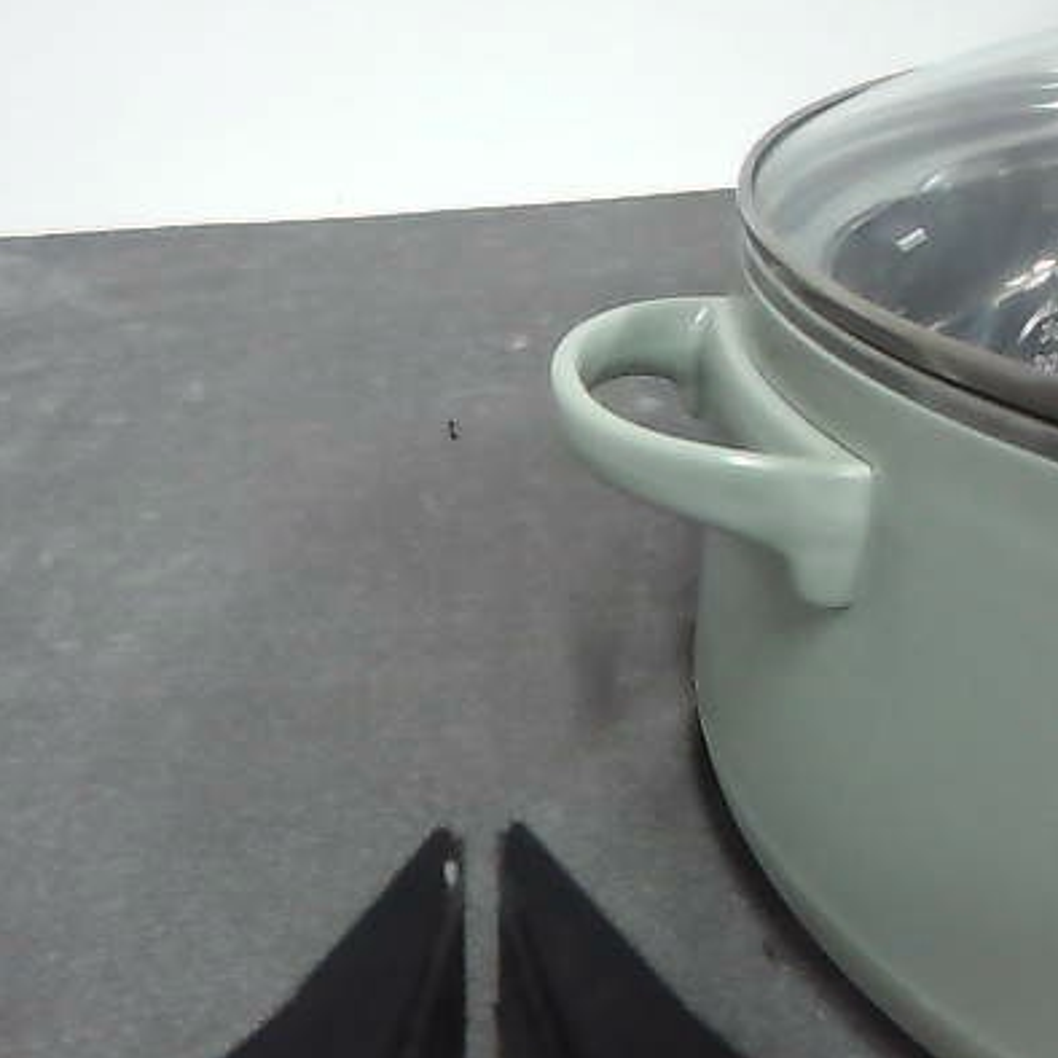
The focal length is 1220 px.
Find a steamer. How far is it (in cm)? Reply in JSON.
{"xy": [1027, 729], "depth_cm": 17.0}
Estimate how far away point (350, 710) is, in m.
0.337
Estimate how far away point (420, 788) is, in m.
0.309
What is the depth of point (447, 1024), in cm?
10.0
